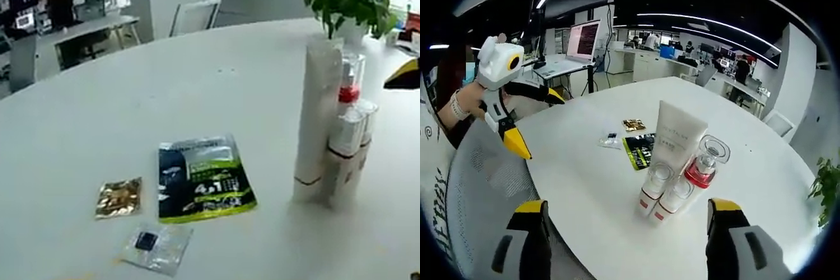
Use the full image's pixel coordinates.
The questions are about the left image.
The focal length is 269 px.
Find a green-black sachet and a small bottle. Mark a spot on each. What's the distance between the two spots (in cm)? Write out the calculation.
Green-black sachet: at (203, 179), depth ≈ 34.7 cm
Small bottle: at (339, 172), depth ≈ 27.0 cm
Difference across the image ≈ 15.5 cm
Depth difference = 34.7 - 27.0 = 7.7 cm
Straight-line distance = sqrt(difference across the image^2 + depth difference^2) = sqrt(15.5^2 + 7.7^2) = 17.3 cm
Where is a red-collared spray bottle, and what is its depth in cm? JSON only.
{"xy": [350, 92], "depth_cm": 26.8}
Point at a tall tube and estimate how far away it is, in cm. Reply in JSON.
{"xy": [318, 117], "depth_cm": 24.5}
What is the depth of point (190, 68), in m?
0.719
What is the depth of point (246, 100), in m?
0.539
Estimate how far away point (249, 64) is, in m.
0.732
